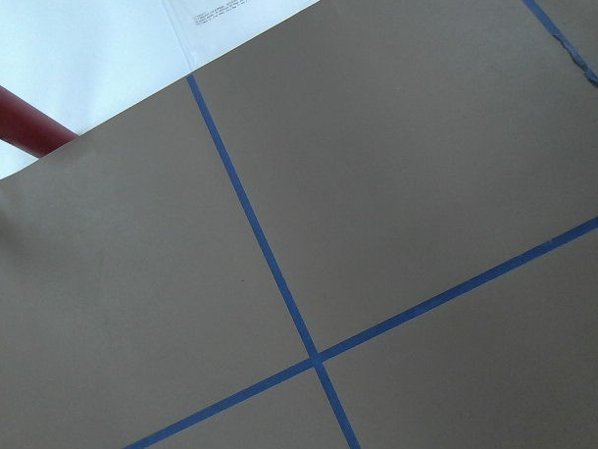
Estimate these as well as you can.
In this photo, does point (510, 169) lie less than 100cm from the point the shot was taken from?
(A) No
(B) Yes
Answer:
(B) Yes
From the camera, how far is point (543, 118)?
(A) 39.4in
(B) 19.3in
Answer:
(B) 19.3in
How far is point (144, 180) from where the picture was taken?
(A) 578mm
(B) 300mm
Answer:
(A) 578mm
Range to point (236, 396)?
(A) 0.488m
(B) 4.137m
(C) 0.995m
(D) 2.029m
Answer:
(A) 0.488m
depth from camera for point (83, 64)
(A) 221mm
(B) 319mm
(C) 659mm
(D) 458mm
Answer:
(C) 659mm
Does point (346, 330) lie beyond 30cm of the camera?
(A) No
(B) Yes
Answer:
(B) Yes
